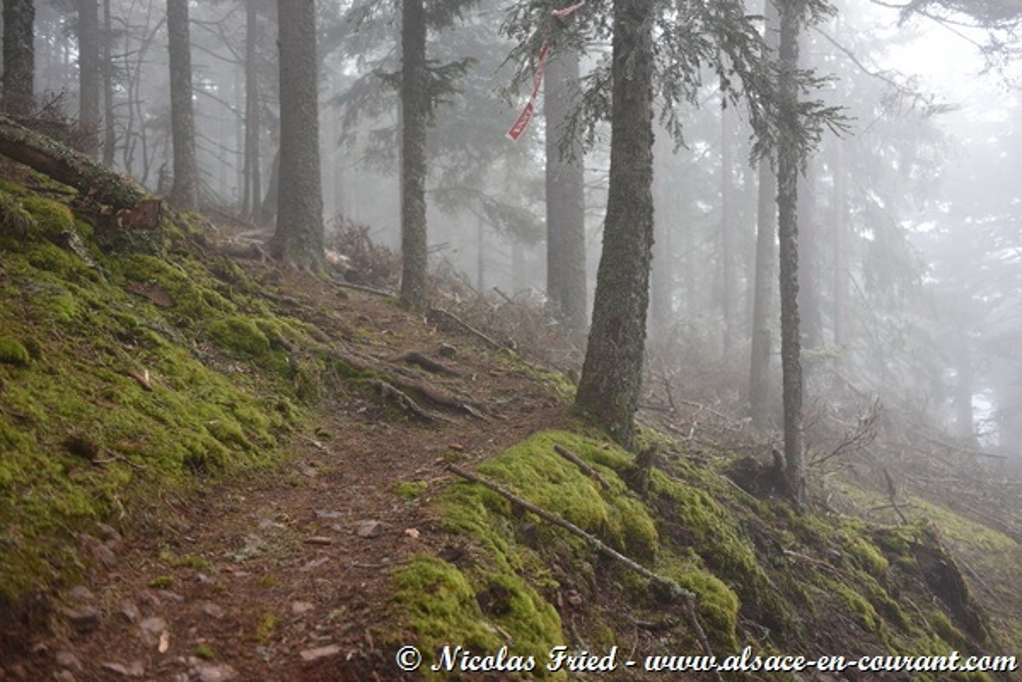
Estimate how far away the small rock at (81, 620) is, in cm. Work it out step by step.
Edge pixels: (64, 616), (99, 616)
Physical size ~ 12.9 cm
Apparent size = 99 - 64 = 35 px
Focal length ~ 680 px
Distance from the camera = focal length * physical size / apparent size = 680 * 12.9 / 35 = 250.6 cm
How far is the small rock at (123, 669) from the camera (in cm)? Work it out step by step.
Edge pixels: (101, 667), (144, 666)
Physical size ~ 15.2 cm
Apparent size = sqrt((144 - 101)**2 + (667 - 666)**2) = 43 px
Distance from the camera = focal length * physical size / apparent size = 680 * 15.2 / 43 = 240.4 cm
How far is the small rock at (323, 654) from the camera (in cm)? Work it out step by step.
Edge pixels: (299, 655), (341, 648)
Physical size ~ 16.8 cm
Apparent size = sqrt((341 - 299)**2 + (655 - 648)**2) = 43 px
Distance from the camera = focal length * physical size / apparent size = 680 * 16.8 / 43 = 265.7 cm
